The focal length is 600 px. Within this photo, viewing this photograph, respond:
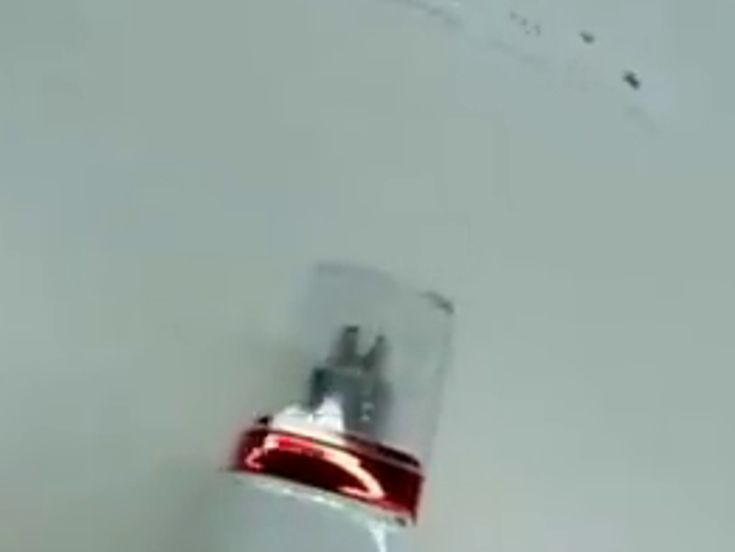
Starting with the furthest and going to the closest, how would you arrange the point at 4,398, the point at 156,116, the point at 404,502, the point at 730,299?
the point at 730,299, the point at 156,116, the point at 4,398, the point at 404,502

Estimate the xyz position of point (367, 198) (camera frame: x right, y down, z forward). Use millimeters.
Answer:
(0, -24, 186)

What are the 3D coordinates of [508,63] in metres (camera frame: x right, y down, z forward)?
(0.064, -0.093, 0.247)

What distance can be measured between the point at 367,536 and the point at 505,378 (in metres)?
0.081

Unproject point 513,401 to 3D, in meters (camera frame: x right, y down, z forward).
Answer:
(0.042, 0.034, 0.161)

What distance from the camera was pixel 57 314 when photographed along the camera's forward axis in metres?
0.141

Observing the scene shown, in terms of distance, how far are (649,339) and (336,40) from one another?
0.161 metres

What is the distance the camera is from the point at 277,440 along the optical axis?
0.101 meters

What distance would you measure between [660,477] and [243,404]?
127 mm

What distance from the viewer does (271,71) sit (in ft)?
0.686

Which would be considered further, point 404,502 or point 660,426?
point 660,426

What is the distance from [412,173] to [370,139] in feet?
0.062

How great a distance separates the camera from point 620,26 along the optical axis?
0.303 meters

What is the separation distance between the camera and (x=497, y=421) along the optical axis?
6.16 inches

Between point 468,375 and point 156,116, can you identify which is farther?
point 156,116

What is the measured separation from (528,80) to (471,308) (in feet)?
0.408

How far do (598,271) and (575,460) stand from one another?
0.223 feet

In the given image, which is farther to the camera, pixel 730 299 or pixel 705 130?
pixel 705 130

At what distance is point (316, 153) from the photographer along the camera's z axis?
191mm

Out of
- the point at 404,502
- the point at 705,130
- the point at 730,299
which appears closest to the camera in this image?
the point at 404,502

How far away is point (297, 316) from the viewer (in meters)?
0.158

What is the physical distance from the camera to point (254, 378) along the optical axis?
146mm

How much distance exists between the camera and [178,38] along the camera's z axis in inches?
8.28
